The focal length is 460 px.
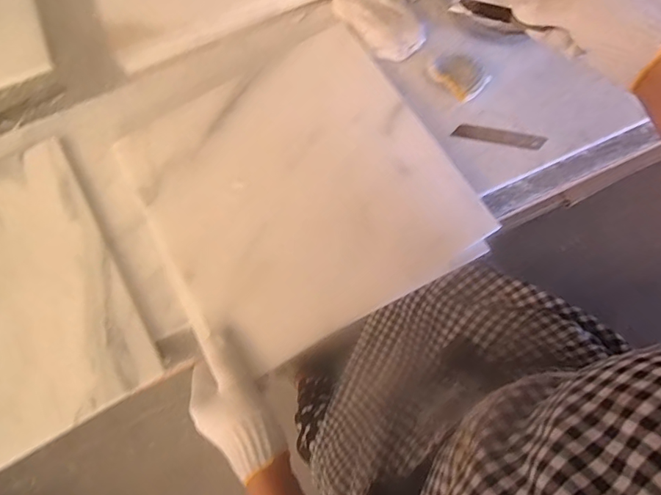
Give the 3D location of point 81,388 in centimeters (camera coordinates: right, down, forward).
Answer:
(-24.1, 13.6, 43.6)

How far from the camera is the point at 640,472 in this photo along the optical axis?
205 millimetres

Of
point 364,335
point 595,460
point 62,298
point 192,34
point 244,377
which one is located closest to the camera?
point 595,460

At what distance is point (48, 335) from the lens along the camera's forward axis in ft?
1.481

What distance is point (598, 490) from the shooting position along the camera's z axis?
0.212 meters

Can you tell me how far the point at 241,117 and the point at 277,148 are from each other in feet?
0.183

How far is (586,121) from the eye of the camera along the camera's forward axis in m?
0.523

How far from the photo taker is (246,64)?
544 mm

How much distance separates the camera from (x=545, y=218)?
1.265m

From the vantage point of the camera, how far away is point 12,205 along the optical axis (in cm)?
48.9

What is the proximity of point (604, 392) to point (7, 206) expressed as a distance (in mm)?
567

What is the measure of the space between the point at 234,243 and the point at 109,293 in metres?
0.139

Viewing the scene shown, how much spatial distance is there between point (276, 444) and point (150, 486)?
3.043 ft

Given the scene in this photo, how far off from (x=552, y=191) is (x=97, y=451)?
117.0 cm

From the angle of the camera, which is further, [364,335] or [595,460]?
[364,335]

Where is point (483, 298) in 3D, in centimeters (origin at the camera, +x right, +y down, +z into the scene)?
(17.6, 5.8, 53.3)

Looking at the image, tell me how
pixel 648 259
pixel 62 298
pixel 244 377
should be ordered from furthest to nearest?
pixel 648 259
pixel 62 298
pixel 244 377

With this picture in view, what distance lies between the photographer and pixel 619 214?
3.924 ft

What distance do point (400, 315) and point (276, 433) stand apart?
26.3 cm

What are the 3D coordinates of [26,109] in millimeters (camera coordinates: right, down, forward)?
(-366, -166, 540)

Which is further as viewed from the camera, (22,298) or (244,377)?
(22,298)

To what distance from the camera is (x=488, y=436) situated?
28.1cm
